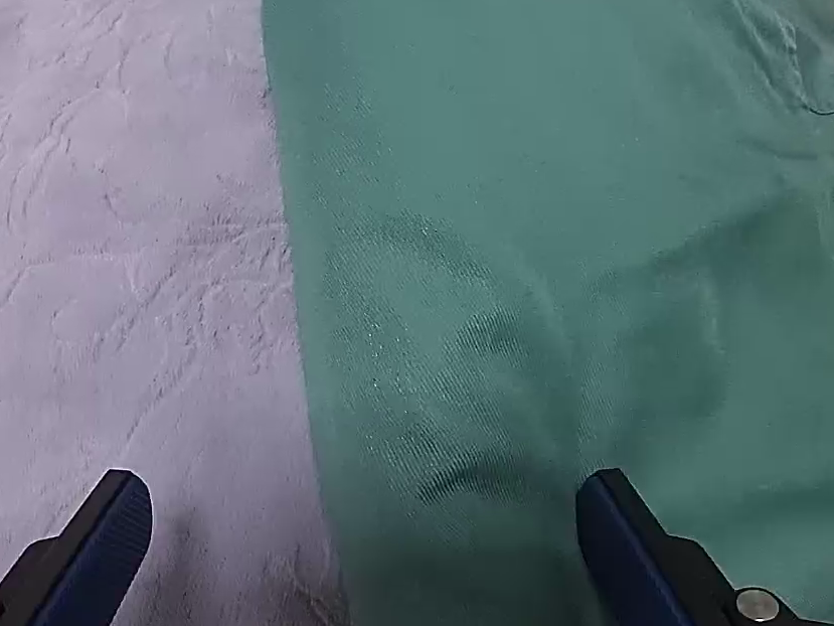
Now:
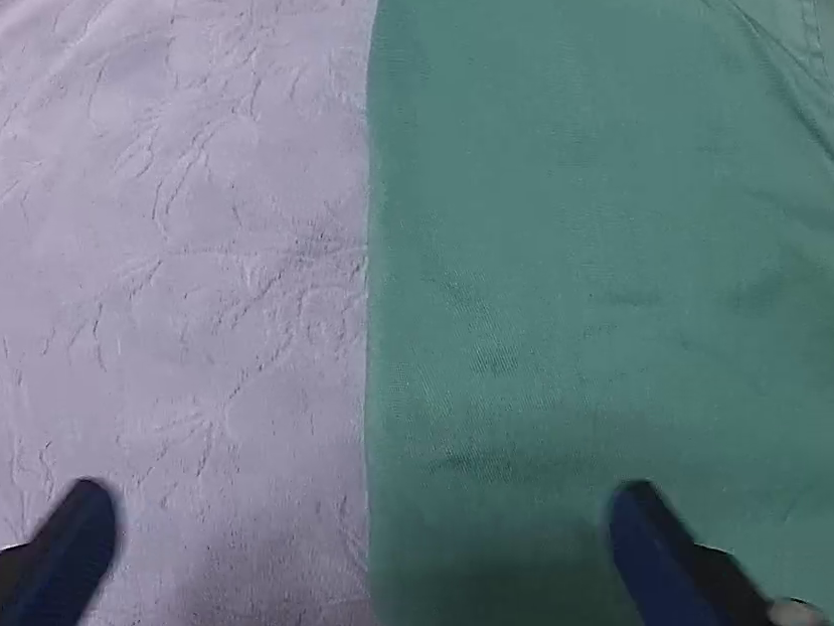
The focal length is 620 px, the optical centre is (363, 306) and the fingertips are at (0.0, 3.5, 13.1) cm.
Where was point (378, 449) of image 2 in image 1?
[341, 472]
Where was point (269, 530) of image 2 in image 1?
[206, 605]
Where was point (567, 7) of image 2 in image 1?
out of view
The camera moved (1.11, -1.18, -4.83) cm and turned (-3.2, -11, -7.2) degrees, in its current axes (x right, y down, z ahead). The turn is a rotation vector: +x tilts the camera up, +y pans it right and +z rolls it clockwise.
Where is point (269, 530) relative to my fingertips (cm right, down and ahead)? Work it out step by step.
Match in image 1: (206, 605)
Lens distortion: too large to triangulate
Estimated depth ~ 19.1 cm
Right of the camera ~ -3.1 cm
Down from the camera ~ 7.3 cm
Offset = (right, down, depth) - fingertips = (-3.1, 7.3, 19.1) - (0.0, 3.5, 13.1) = (-3.1, 3.8, 6.0) cm
If I closed now, would that point be between the fingertips? no
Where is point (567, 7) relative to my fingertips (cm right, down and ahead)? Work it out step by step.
Match in image 1: out of view, so can't triangulate
Estimated depth ~ 17.5 cm
Right of the camera ~ 6.6 cm
Down from the camera ~ -9.6 cm
Offset = (right, down, depth) - fingertips = (6.6, -9.6, 17.5) - (0.0, 3.5, 13.1) = (6.6, -13.1, 4.4) cm
If I closed now, would that point be between the fingertips? no
